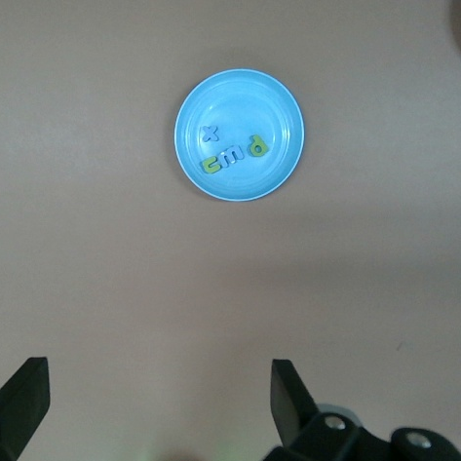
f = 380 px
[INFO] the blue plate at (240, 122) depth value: 0.600 metres
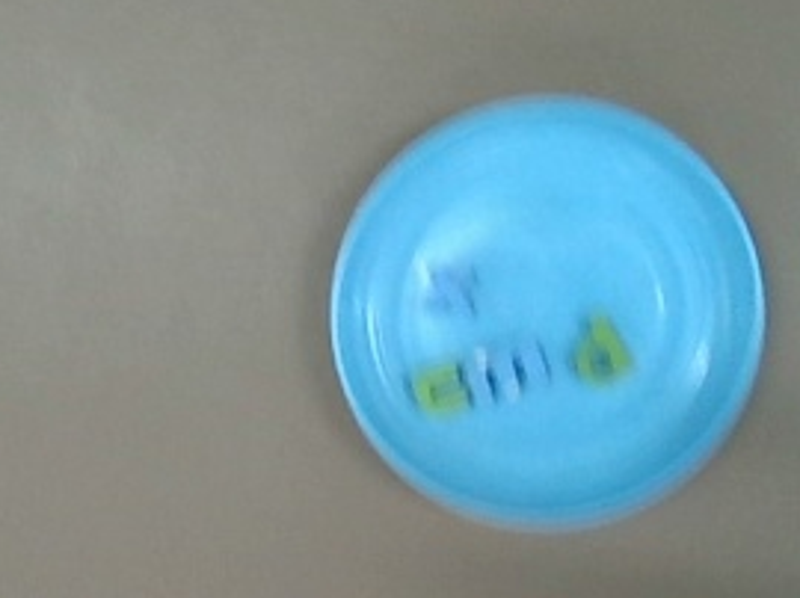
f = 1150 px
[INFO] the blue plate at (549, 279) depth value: 0.560 metres
